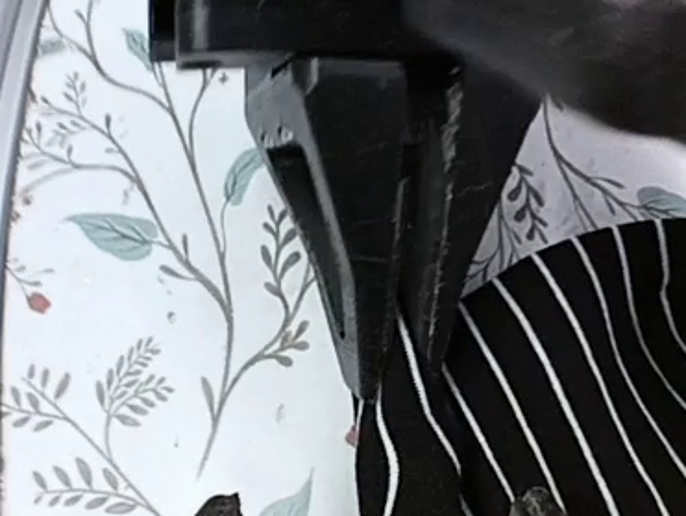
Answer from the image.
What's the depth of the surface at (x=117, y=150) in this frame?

0.199 m

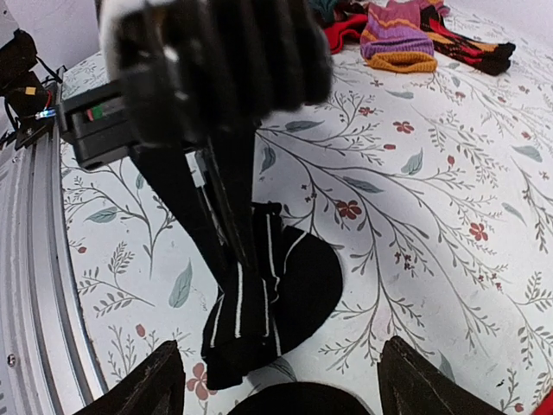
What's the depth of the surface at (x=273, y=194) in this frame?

0.194 m

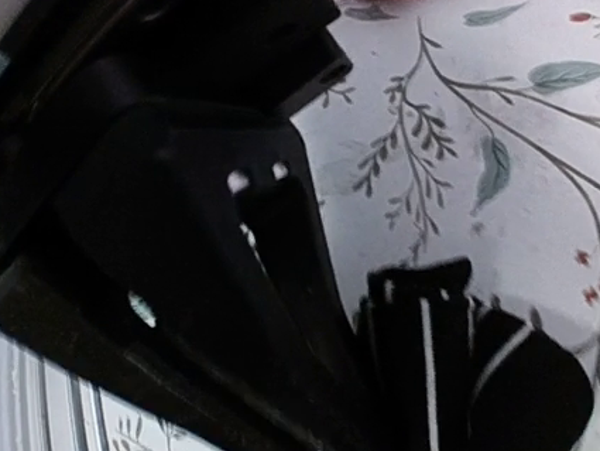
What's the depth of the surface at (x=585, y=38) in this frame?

0.134 m

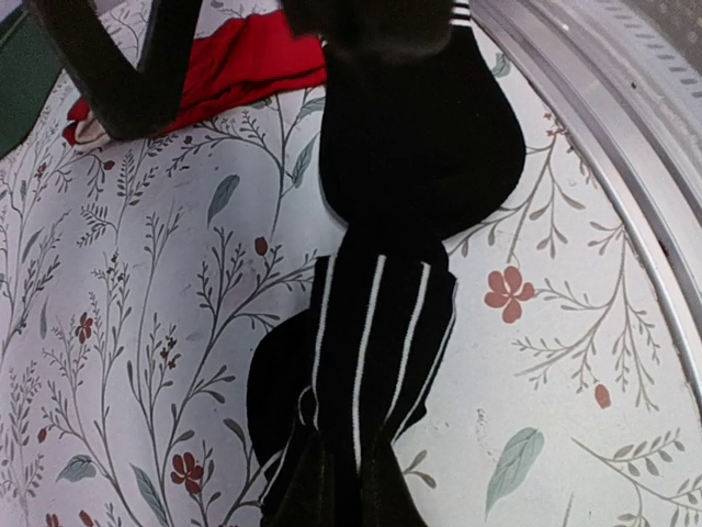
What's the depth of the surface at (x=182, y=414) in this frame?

0.122 m

